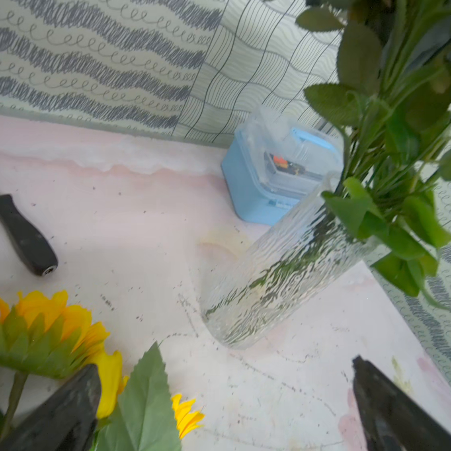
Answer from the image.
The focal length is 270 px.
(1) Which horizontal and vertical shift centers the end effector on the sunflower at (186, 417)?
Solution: 32 mm to the left and 128 mm down.
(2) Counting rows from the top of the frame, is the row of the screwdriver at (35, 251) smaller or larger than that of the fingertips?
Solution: Smaller.
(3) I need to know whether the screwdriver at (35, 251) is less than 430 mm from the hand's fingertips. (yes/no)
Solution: Yes.
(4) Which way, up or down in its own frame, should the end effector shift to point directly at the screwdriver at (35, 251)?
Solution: Down.
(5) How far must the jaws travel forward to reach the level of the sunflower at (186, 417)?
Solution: About 59 mm.
